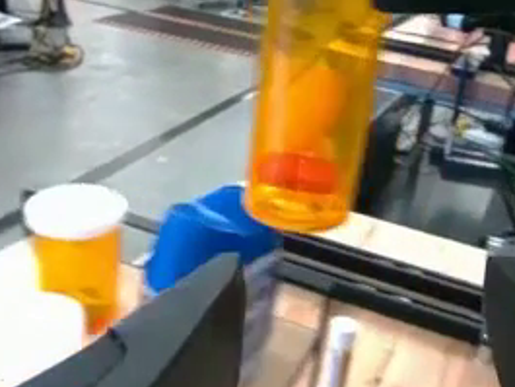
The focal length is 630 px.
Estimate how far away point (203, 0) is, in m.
5.659
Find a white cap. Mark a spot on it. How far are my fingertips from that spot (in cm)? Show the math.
Where the fingertips would meet: at (377, 286), depth ≈ 11.0 cm
White cap: at (74, 211), depth ≈ 31.1 cm
Forward = object depth − fingertip depth = 31.1 − 11.0 = 20.1 cm
Right of the fingertips ≈ -13.1 cm
Down from the fingertips ≈ -0.2 cm
Distance = √(forward² + right² + down²) = √(20.1² + (-13.1)² + (-0.2)²) = 24.0 cm
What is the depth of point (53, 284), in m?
0.316
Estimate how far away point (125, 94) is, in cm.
362.7
